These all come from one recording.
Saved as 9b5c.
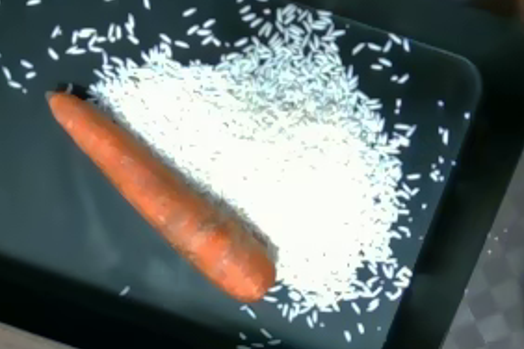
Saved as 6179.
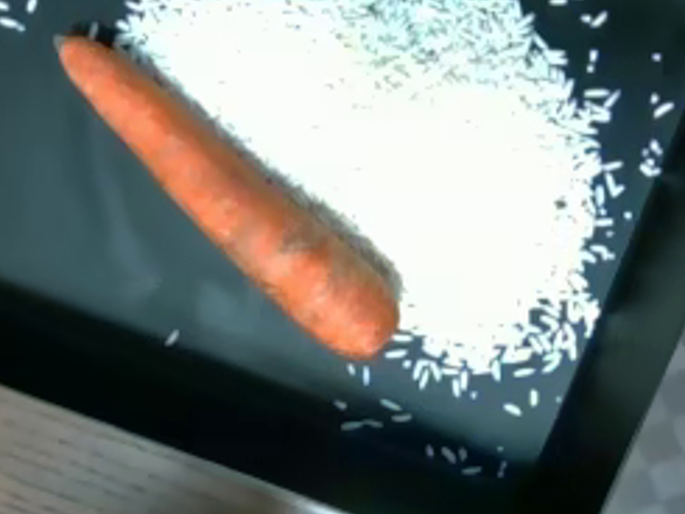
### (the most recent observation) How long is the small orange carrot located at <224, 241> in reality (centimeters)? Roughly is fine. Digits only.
13

